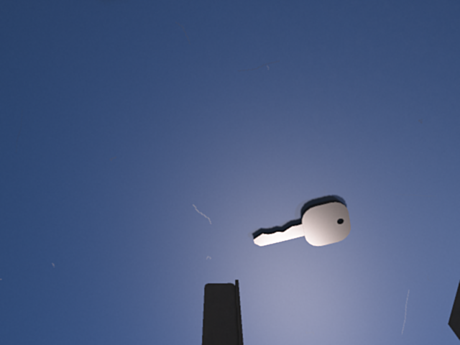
To be in line with the surface at x=443, y=266, the fingertips should slide 0.098 m to the right.
The left/right displacement of the surface at x=170, y=149 relative to the tool tip is 0.067 m to the left.
The arm's lateral step to align the jaws with the surface at x=443, y=207 is 0.089 m to the right.
The gap between the jaw tips and the key at pixel x=314, y=226 is about 0.102 m.
